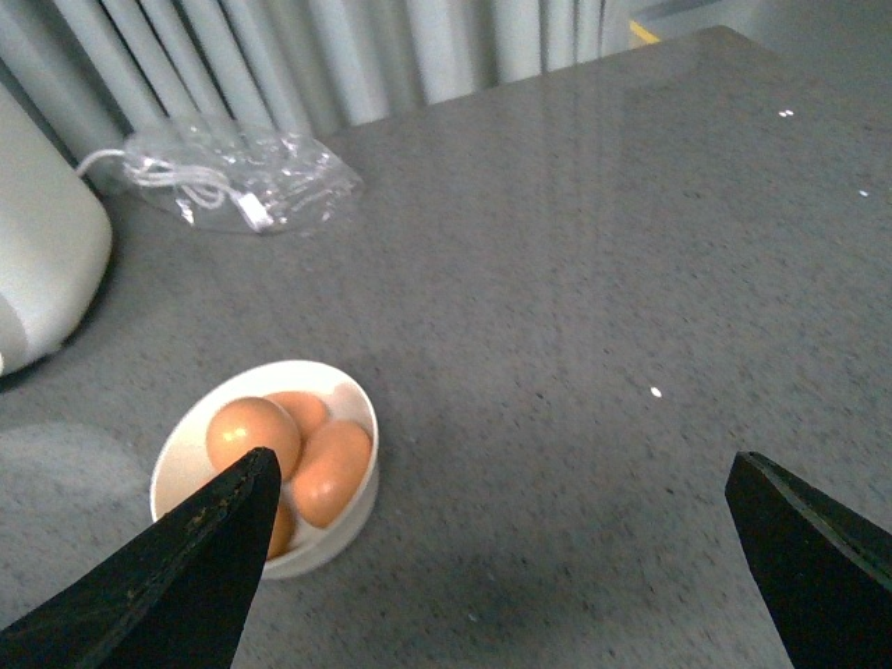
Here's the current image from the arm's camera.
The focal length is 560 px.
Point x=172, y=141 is 5 centimeters above the table.
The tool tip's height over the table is 18 centimeters.
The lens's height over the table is 27 centimeters.
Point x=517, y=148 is 0 centimeters above the table.
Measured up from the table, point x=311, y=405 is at 3 centimeters.
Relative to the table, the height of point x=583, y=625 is 0 centimeters.
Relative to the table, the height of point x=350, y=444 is 4 centimeters.
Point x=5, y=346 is 5 centimeters above the table.
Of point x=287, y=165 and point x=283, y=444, point x=283, y=444 is higher.
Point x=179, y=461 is 4 centimeters above the table.
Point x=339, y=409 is 3 centimeters above the table.
